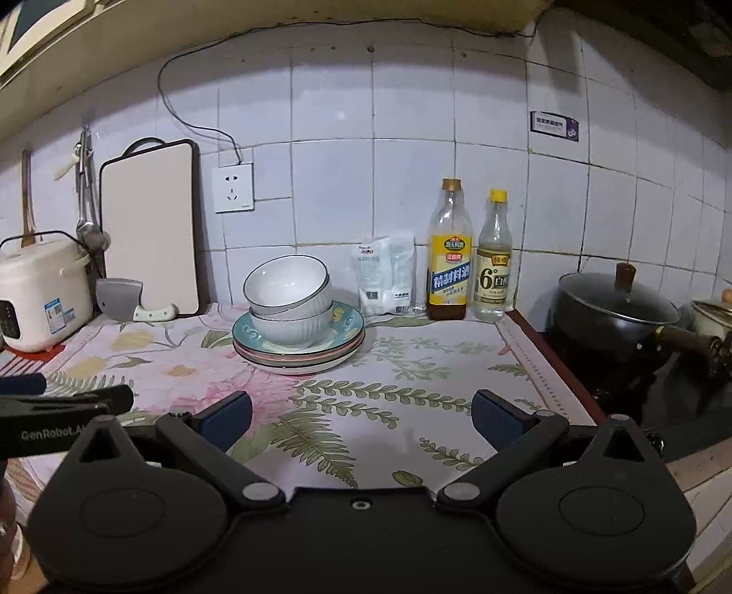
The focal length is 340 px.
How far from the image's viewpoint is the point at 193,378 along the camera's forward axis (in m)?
0.453

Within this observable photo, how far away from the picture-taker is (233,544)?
42 mm

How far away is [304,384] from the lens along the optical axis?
0.446 meters

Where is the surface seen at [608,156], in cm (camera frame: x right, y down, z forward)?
(53.8, -35.2, 53.5)

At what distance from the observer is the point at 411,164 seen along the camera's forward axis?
0.584 meters

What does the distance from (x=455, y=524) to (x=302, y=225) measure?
640 mm

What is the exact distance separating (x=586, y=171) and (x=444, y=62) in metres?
0.368

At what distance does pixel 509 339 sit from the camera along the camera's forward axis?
559mm

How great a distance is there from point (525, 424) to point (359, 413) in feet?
1.040

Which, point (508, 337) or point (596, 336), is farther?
point (508, 337)

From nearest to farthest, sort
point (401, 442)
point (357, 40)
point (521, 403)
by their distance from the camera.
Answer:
point (401, 442)
point (521, 403)
point (357, 40)

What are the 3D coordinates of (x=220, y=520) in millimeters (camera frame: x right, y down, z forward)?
(-24, 34, 46)

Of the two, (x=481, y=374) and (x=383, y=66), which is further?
(x=383, y=66)

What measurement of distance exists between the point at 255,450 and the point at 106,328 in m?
0.518

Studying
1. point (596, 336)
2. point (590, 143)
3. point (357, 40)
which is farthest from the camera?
point (590, 143)

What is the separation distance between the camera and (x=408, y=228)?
634 millimetres

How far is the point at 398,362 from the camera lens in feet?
1.635

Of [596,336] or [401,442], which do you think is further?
[596,336]

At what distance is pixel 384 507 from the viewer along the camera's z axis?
0.178ft

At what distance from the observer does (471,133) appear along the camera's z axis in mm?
552

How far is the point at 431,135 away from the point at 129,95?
0.671m

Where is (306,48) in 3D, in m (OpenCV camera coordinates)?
(-0.103, -0.510, 0.491)

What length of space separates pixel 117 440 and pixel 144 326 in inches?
26.10
